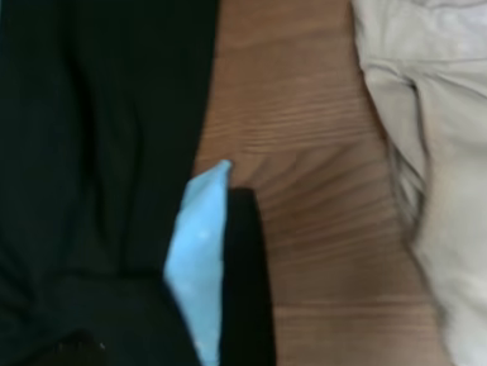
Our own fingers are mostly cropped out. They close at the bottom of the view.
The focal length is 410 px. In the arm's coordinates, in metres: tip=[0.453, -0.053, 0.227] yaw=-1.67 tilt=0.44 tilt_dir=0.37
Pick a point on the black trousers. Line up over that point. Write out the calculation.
Black trousers: pixel (33, 226)
Where the gripper would land: (358, 232)
Gap right in the picture: about -0.273 m
Gap up in the picture: about -0.001 m
Picture right, in the arm's axes = (cos(yaw), sin(yaw)) = (cos(-1.67), sin(-1.67)) = (-0.099, -0.995)
Picture up, in the arm's axes = (-sin(yaw), cos(yaw)) = (0.995, -0.099)
Move = gap right * picture right + gap up * picture up = -0.273 * (-0.099, -0.995) + (-0.001) * (0.995, -0.099) = (0.026, 0.272) m
New position = tip + move = (0.453, -0.053) + (0.026, 0.272) = (0.479, 0.219) m
Length of the move = sqrt(0.026^2 + 0.272^2) = 0.273 m
Already lined up (within 0.02 m)? 0.273 >= 0.02, so no
